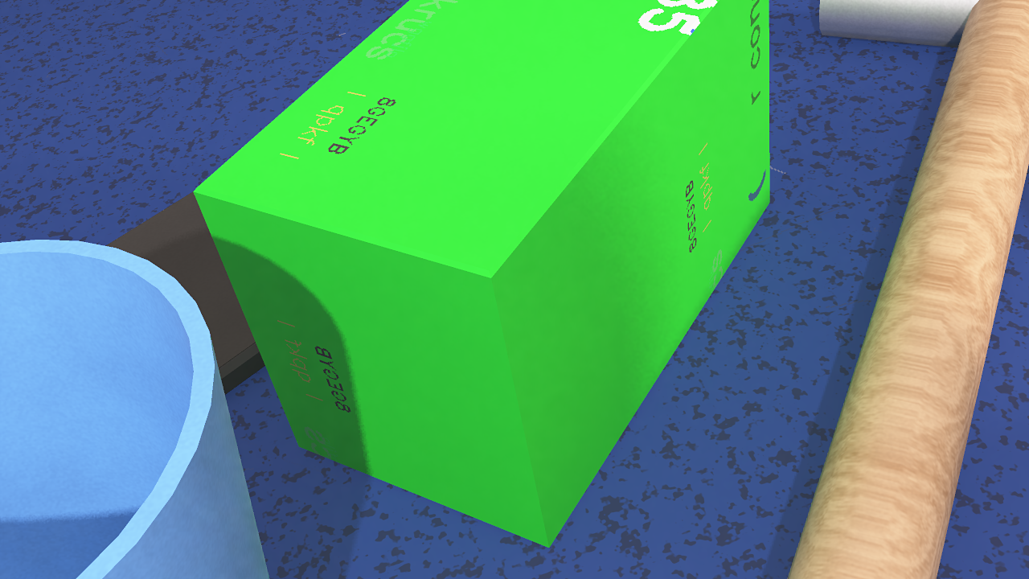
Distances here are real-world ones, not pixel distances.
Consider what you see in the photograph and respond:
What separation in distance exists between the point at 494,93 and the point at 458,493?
8.4 centimetres

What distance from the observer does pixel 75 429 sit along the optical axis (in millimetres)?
213

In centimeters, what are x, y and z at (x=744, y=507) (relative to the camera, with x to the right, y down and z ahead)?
(4.8, 4.6, 24.8)

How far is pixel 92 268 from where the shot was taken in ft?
0.620

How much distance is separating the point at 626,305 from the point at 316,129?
74 millimetres

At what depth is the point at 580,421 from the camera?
0.244m

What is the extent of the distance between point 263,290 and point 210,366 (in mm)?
75

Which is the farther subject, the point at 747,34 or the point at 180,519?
the point at 747,34

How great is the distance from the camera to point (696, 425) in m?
0.266

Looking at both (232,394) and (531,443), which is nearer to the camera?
(531,443)

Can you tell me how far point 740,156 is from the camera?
0.289 m

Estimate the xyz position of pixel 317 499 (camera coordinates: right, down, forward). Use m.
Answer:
(-0.045, 0.047, 0.267)

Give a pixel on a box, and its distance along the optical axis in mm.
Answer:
(497, 236), 203 mm

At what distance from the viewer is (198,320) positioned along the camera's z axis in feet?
0.566

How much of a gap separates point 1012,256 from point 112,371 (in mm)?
212

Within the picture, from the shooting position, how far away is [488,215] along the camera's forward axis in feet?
0.681

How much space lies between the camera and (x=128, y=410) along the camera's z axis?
208 millimetres

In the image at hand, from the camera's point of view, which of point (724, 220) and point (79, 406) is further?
point (724, 220)
